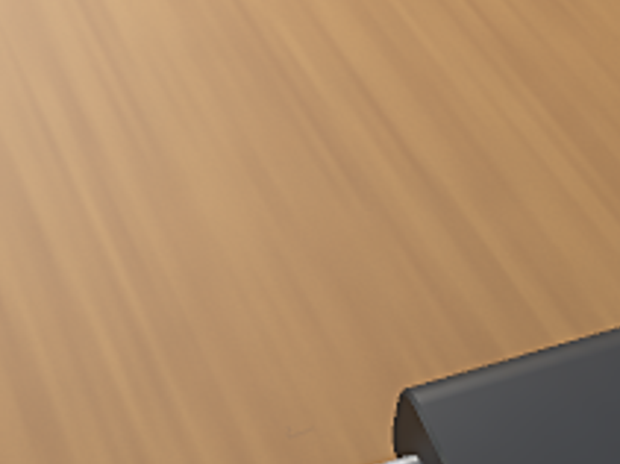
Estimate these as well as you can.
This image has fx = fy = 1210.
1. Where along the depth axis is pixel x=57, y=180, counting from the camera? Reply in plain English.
Close to 22.8 cm.
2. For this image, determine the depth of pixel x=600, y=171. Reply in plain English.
It's roughly 23.5 cm from the lens.
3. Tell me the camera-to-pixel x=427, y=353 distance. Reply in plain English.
Depth: 20.6 cm.
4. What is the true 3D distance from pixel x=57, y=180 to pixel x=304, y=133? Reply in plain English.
Just about 4.9 cm.
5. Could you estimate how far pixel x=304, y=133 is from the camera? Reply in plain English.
Somewhere near 23.8 cm.
